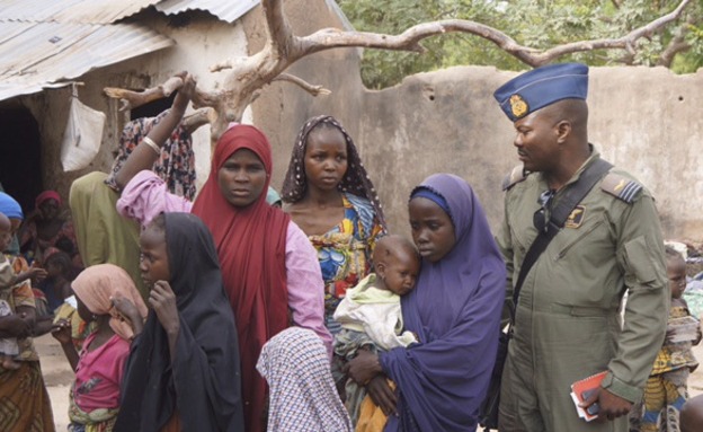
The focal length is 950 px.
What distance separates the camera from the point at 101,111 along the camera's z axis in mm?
10070

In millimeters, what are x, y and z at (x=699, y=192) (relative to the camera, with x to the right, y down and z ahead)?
(3931, -268, 10797)

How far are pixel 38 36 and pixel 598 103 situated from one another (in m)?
6.24

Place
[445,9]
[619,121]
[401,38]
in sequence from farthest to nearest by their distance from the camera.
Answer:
1. [445,9]
2. [619,121]
3. [401,38]

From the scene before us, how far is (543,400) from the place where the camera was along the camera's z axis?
328cm

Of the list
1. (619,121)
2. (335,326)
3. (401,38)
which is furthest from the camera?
(619,121)

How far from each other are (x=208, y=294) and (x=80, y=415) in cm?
91

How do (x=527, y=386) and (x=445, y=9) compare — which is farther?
(x=445, y=9)

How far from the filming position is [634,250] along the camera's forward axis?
308cm

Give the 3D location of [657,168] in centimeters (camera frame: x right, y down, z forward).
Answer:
(350, -54, 1093)

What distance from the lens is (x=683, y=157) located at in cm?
1083

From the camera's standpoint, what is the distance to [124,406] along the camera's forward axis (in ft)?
10.4

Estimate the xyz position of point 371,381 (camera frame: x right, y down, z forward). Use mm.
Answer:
(68, 571, 3291)

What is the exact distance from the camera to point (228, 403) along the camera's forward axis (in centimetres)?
309

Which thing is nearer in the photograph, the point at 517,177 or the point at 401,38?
the point at 517,177

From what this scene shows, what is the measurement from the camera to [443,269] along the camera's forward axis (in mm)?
3393

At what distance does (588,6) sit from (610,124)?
260 inches

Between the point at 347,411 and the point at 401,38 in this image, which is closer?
the point at 347,411

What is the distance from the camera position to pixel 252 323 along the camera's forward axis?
10.9 ft

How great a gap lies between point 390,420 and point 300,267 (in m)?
0.62

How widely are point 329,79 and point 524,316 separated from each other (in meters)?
8.78

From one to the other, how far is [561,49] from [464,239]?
5.98m

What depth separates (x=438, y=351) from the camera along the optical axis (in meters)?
3.21
